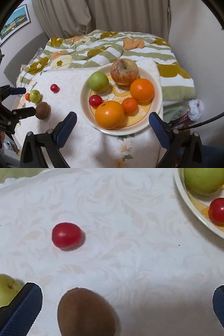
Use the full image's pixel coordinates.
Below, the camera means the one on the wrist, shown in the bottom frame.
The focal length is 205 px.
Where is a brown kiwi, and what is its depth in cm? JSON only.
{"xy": [86, 323], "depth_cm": 16.2}
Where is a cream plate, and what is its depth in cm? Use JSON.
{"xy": [181, 183], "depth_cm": 22.5}
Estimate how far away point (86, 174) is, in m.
0.28
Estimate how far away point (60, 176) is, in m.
0.28
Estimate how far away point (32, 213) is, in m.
0.25
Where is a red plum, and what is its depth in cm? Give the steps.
Pixel: (67, 236)
Edge pixels: (51, 236), (85, 236)
Size in pixels = 85 - 51 = 34 px
Real size ~ 3.9 cm
Depth = focal length * real size / size in pixels = 205 * 3.9 / 34 = 23.5 cm
